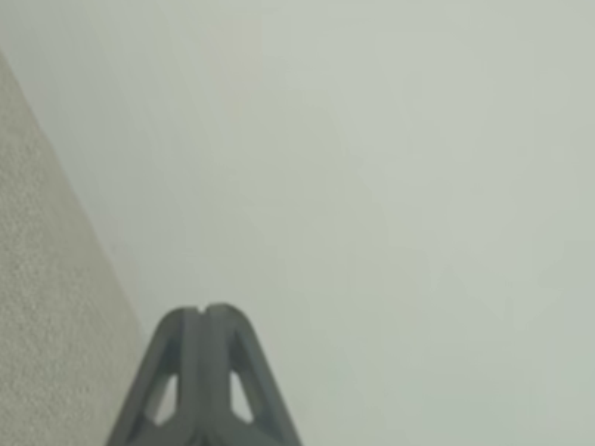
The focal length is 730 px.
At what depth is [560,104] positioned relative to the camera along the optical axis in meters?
0.655

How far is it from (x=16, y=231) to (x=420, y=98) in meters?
0.412

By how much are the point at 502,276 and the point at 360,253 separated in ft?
0.480

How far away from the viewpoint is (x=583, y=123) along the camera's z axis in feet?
2.183

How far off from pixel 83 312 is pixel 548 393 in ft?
2.054

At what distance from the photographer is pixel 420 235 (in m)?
0.717

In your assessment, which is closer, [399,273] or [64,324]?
[64,324]

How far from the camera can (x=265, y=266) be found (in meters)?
0.725

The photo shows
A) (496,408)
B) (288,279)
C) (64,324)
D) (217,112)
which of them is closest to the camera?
(64,324)

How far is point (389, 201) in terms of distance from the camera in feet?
2.281

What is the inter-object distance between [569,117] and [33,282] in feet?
1.661

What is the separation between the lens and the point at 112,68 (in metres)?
0.615

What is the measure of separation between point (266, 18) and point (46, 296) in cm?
34.9

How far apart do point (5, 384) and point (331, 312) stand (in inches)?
20.01

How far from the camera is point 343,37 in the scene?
61.4cm

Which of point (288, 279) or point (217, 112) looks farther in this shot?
point (288, 279)

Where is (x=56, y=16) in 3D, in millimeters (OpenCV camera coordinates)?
(-197, -169, 591)

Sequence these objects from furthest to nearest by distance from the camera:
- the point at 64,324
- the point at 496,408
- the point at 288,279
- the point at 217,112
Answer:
1. the point at 496,408
2. the point at 288,279
3. the point at 217,112
4. the point at 64,324

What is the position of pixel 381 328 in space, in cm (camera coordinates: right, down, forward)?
(8.8, 11.2, 77.4)

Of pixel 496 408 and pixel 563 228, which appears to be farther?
pixel 496 408

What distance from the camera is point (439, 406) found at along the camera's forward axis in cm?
84.0

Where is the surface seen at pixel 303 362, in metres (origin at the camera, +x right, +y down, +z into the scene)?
(0.006, 0.153, 0.794)

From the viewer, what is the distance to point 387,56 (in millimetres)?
625
